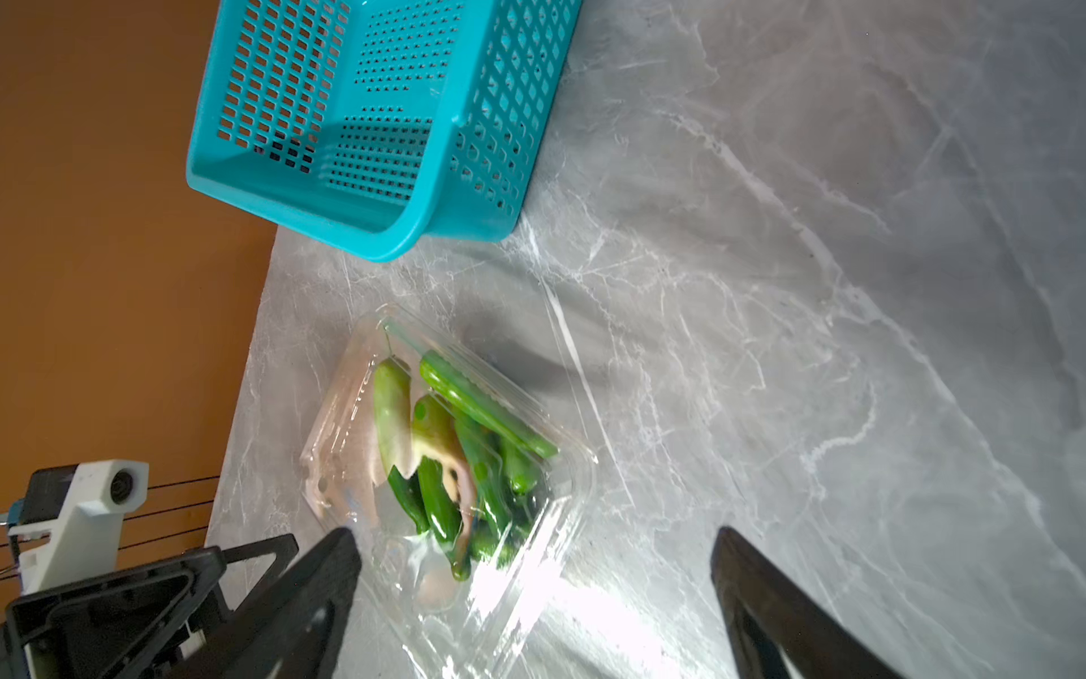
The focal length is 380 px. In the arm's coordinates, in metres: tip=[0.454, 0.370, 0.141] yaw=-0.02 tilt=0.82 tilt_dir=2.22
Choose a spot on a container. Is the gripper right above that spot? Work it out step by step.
Container: pixel (461, 626)
Spot straight below the gripper: (666, 471)
Error right in the picture ≈ -0.141 m
Error up in the picture ≈ -0.110 m
Picture right, in the arm's axes = (cos(yaw), sin(yaw)) = (cos(-0.02), sin(-0.02)) = (1.000, -0.020)
Picture up, in the arm's axes = (-sin(yaw), cos(yaw)) = (0.020, 1.000)
Move = error right × picture right + error up × picture up = -0.141 × (1.000, -0.020) + (-0.110) × (0.020, 1.000) = (-0.143, -0.107) m
Goal = tip + move = (0.454, 0.370) + (-0.143, -0.107) = (0.311, 0.263) m
Length of the move = √((-0.143)² + (-0.107)²) = 0.179 m
Lined up (within 0.02 m)? 0.179 ≥ 0.02, so no
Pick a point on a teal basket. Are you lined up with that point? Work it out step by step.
Teal basket: pixel (375, 109)
Spot straight below the gripper: (666, 471)
Error right in the picture ≈ -0.264 m
Error up in the picture ≈ 0.294 m
Picture right, in the arm's axes = (cos(yaw), sin(yaw)) = (cos(-0.02), sin(-0.02)) = (1.000, -0.020)
Picture up, in the arm's axes = (-sin(yaw), cos(yaw)) = (0.020, 1.000)
Move = error right × picture right + error up × picture up = -0.264 × (1.000, -0.020) + 0.294 × (0.020, 1.000) = (-0.258, 0.299) m
Goal = tip + move = (0.454, 0.370) + (-0.258, 0.299) = (0.196, 0.669) m
Length of the move = √((-0.258)² + 0.299²) = 0.395 m
Lined up (within 0.02 m)? 0.395 ≥ 0.02, so no
